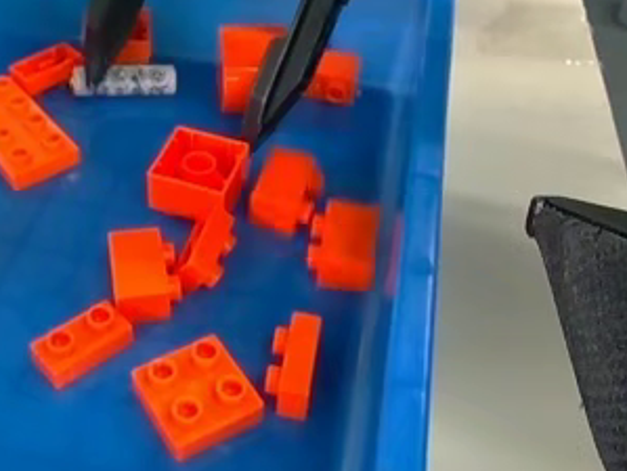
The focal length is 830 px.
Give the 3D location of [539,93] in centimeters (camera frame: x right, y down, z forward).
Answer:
(10.4, -6.7, 40.4)

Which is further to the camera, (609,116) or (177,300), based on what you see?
(609,116)

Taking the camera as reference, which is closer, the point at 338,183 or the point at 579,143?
the point at 338,183

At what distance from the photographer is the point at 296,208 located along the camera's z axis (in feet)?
1.00

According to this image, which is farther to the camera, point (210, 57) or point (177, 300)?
point (210, 57)

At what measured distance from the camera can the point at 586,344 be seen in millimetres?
98

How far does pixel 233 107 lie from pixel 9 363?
0.15 meters

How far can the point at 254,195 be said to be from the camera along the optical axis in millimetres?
306

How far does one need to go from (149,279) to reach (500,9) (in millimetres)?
282

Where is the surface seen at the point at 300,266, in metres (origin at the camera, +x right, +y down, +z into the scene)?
(-0.005, 0.011, 0.298)

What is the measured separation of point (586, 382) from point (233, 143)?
0.738 feet

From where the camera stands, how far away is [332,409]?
0.26 metres

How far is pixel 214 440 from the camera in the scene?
9.68 inches

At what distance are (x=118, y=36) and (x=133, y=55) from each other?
0.03m

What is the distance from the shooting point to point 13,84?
0.34 metres

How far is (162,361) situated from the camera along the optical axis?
251mm

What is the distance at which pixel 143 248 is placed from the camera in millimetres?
279

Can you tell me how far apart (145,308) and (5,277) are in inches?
2.15

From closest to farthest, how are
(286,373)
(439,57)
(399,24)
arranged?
(286,373) → (439,57) → (399,24)

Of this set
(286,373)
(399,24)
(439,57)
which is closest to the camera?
(286,373)

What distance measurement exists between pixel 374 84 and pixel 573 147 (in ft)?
0.29

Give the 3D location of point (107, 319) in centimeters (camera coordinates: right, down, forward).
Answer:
(-6.6, 2.7, 26.2)

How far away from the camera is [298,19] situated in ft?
0.99
